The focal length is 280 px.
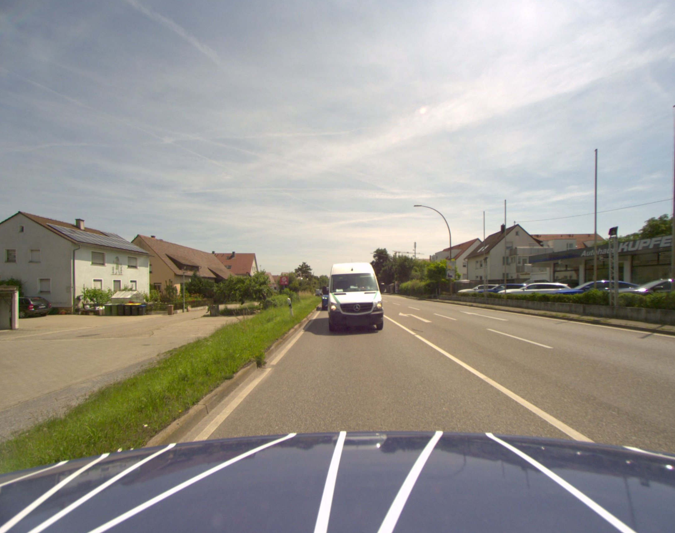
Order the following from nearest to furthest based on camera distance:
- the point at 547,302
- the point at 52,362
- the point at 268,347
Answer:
1. the point at 268,347
2. the point at 52,362
3. the point at 547,302

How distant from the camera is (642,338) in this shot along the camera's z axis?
25.0ft

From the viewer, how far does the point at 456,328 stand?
34.3 feet

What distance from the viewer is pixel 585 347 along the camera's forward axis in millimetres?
6855

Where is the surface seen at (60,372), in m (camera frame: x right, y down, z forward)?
(-7.61, 2.92, 7.80)

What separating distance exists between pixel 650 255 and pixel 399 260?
4826 centimetres

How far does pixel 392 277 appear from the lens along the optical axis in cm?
7862

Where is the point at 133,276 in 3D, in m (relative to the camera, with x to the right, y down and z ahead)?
(-24.11, 1.34, 34.36)

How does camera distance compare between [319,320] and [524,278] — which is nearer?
[319,320]

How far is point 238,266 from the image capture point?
7759 cm

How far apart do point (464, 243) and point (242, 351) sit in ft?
259

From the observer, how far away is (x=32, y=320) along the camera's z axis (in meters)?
22.8

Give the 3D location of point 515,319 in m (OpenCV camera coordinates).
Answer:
(8.05, 2.42, 12.48)

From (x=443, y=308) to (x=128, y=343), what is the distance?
1803cm

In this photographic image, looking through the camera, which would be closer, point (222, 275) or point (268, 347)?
point (268, 347)

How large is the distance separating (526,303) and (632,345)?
9518 millimetres

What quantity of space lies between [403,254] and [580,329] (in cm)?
5821

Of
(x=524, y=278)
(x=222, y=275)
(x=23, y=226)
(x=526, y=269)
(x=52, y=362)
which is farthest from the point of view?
(x=222, y=275)

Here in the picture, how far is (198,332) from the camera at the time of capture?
14722 millimetres

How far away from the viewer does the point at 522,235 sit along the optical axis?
48002mm

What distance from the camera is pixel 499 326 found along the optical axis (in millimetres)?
10555

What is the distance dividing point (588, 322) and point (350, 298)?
8849 mm

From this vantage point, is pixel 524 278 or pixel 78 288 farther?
pixel 524 278
